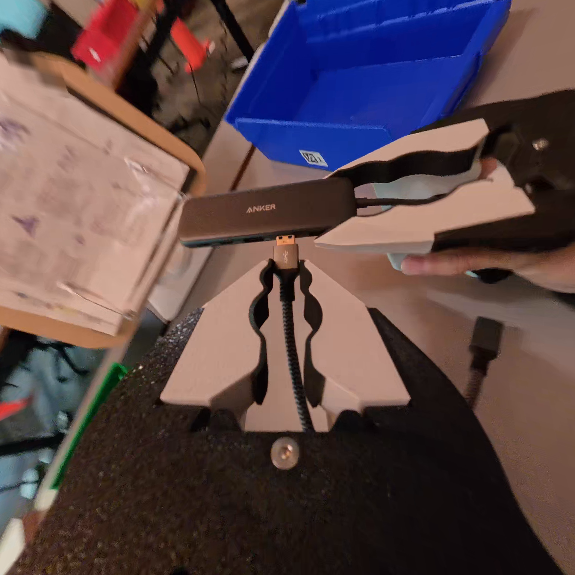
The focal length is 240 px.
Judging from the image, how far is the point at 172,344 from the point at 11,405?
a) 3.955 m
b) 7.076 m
a)
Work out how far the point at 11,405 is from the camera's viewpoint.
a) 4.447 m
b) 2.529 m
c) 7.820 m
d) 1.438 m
b)
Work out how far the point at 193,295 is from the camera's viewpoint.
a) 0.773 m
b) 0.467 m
b)
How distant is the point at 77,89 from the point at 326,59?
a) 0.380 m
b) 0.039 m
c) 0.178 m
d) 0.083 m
a)
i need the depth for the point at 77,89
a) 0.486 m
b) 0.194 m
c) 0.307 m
c)
